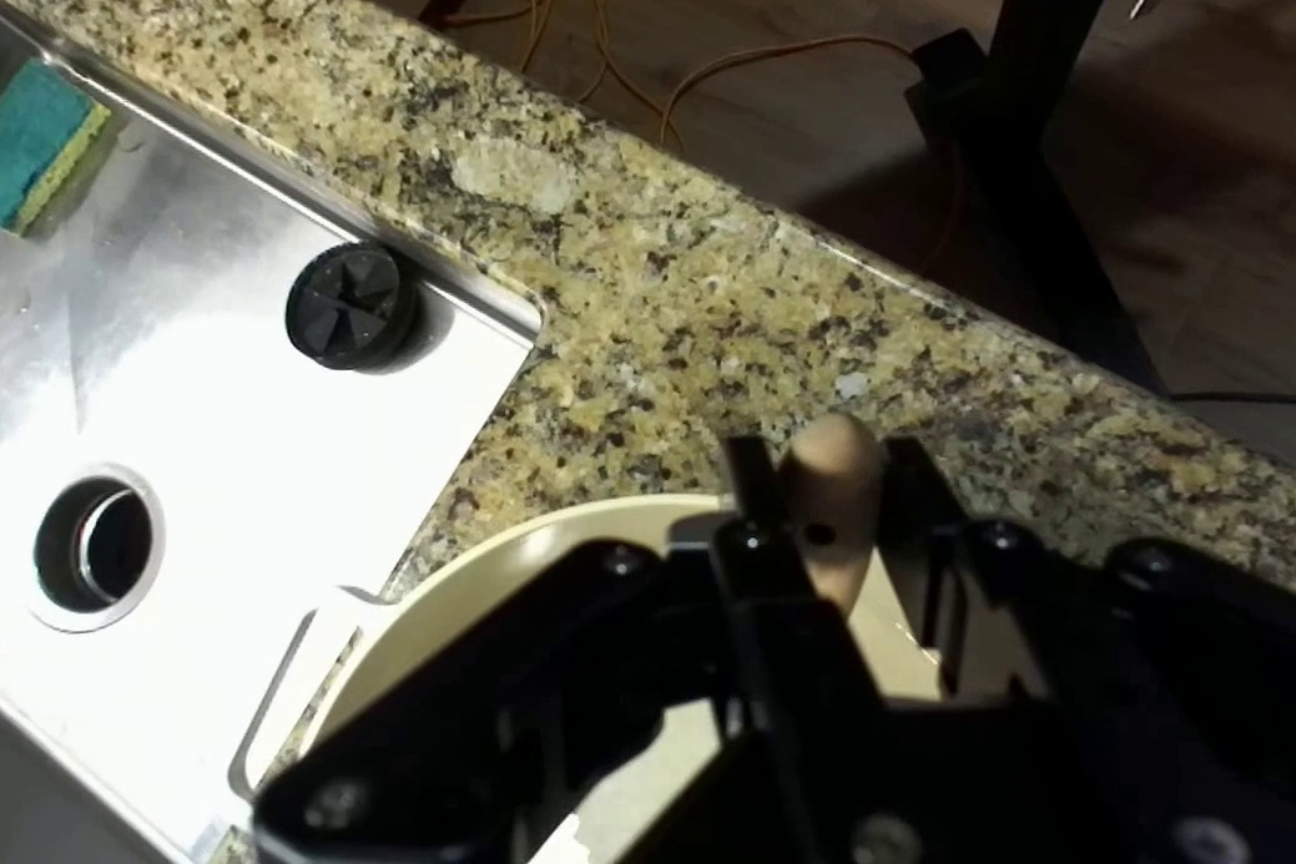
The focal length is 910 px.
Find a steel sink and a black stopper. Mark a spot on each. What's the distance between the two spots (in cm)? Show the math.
Steel sink: at (211, 465), depth ≈ 61.4 cm
Black stopper: at (347, 306), depth ≈ 58.1 cm
Offset in the image plane ≈ 14.6 cm
Depth offset = 61.4 − 58.1 = 3.3 cm
Distance = √(offset in the image plane² + depth offset²) = √(14.6² + 3.3²) = 15.0 cm
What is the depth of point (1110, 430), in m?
0.36
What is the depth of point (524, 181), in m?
0.43
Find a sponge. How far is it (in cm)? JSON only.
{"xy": [25, 146], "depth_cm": 64.9}
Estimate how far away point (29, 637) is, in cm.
60.8
